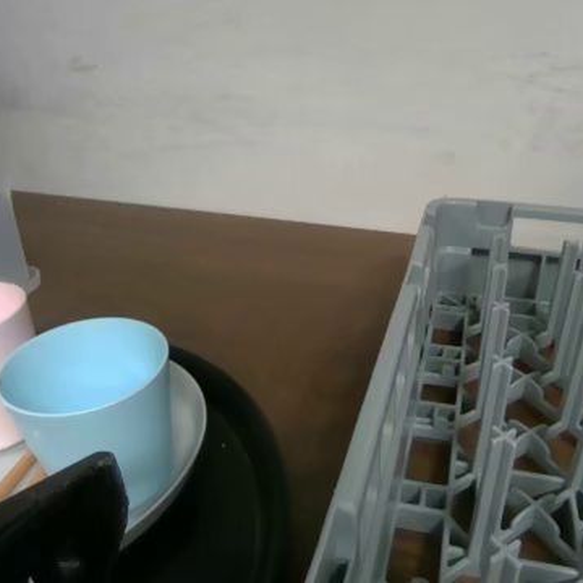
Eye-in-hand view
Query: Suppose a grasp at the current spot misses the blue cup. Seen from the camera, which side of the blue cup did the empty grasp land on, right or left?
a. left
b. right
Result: b
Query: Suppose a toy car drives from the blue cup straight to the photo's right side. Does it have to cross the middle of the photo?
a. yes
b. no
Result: a
